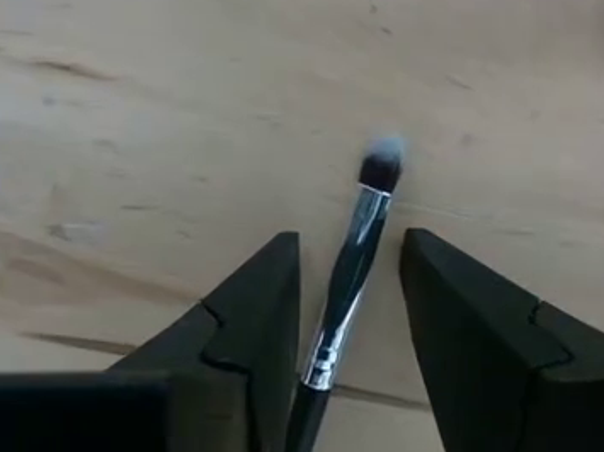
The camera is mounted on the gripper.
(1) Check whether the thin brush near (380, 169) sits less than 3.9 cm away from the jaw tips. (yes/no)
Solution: Yes
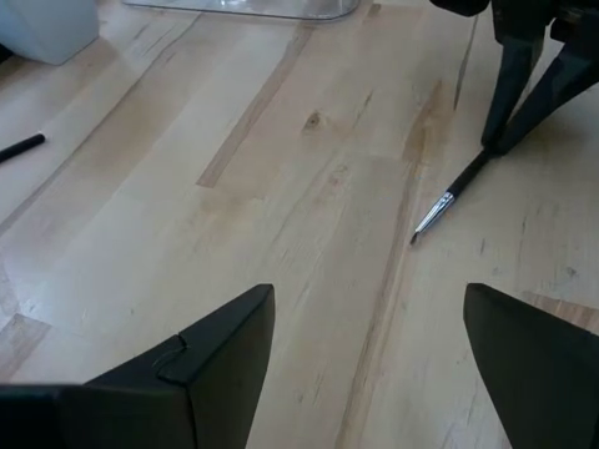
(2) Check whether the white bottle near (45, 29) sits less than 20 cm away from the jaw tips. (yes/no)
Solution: No
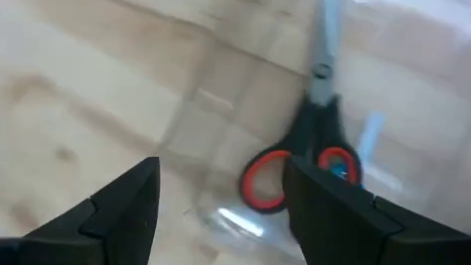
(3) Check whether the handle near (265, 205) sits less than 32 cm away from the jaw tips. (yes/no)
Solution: Yes
